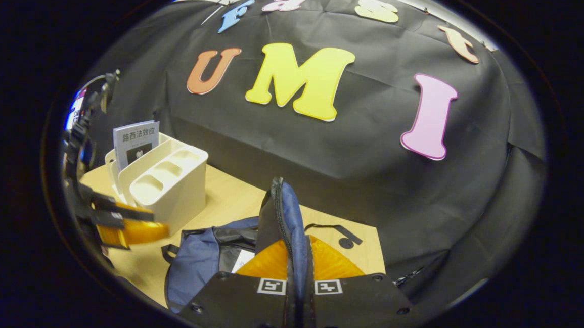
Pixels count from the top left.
The camera's distance to the open schoolbag at (200, 256) comes out to 26 cm.
Depth comparison of the spot at (202, 224) and the spot at (324, 226): the farther is the spot at (324, 226).
Between the spot at (212, 71) and the spot at (321, 93), the lens is nearest to the spot at (321, 93).
In this image, the depth of the spot at (172, 211) is roughly 29 cm.
In this image, the depth of the spot at (394, 83) is roughly 39 cm.
